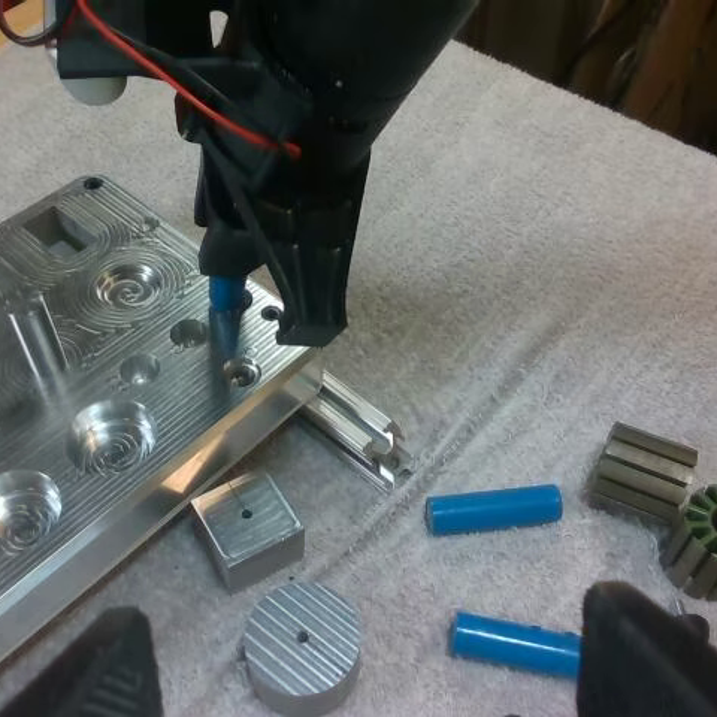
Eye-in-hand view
<question>If you listed the objects in the order a Hebrew reader scans a line, which comes last, the round metal disc at pixel (x=303, y=631) or the blue cylinder at pixel (x=537, y=504)?</question>
<answer>the round metal disc</answer>
<question>Seen from the camera, does reaching the round metal disc at pixel (x=303, y=631) from its left put the hand between the blue cylinder at pixel (x=537, y=504) and the round metal disc at pixel (x=303, y=631)?</question>
<answer>no</answer>
